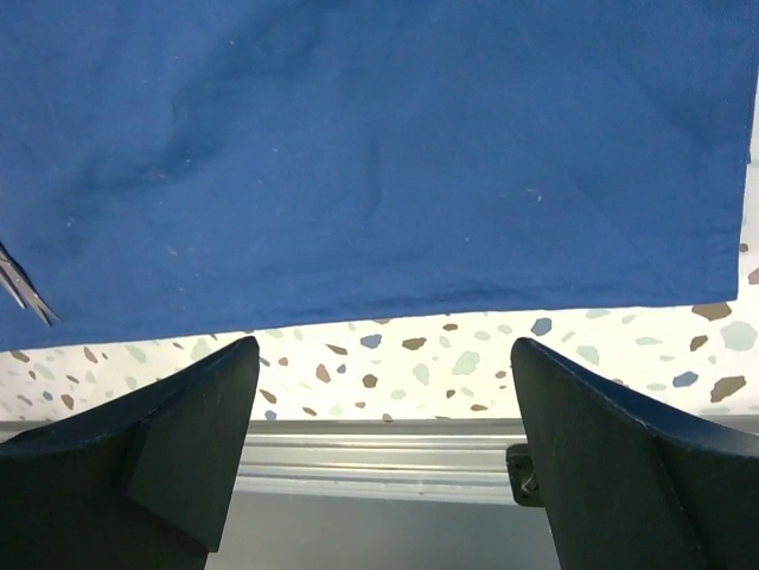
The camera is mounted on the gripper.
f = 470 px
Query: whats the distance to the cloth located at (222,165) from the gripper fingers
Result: 18.8 cm
